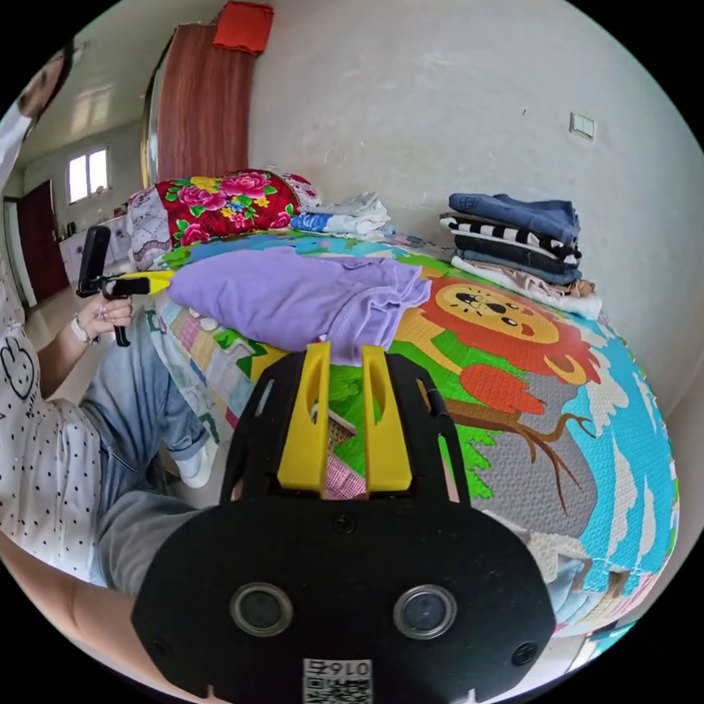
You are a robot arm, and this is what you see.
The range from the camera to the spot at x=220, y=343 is 35.0 cm.
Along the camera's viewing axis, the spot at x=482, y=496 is 16.7 cm out.
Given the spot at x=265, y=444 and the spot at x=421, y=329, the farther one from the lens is the spot at x=421, y=329.
